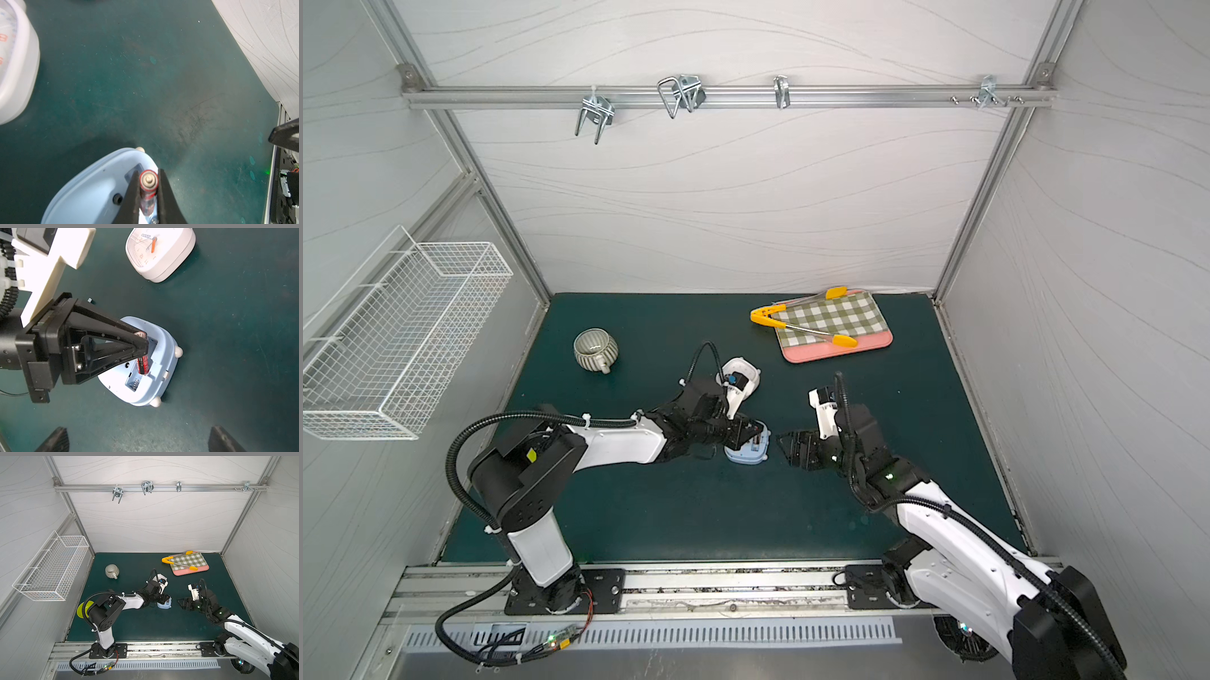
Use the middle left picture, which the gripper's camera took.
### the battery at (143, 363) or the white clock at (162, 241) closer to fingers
the battery

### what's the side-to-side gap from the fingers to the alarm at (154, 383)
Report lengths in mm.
right 21 millimeters

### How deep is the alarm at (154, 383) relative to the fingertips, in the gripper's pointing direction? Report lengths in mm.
~91 millimeters

